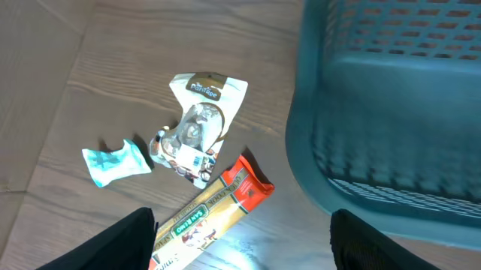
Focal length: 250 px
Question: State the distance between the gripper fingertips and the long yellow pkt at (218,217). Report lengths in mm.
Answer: 358

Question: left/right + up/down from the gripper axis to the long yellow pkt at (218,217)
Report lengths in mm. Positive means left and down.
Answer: 42, 250

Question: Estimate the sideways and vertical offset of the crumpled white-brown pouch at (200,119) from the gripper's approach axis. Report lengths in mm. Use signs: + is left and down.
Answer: 83, 112

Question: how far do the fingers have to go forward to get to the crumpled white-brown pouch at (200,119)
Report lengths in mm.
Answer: 374

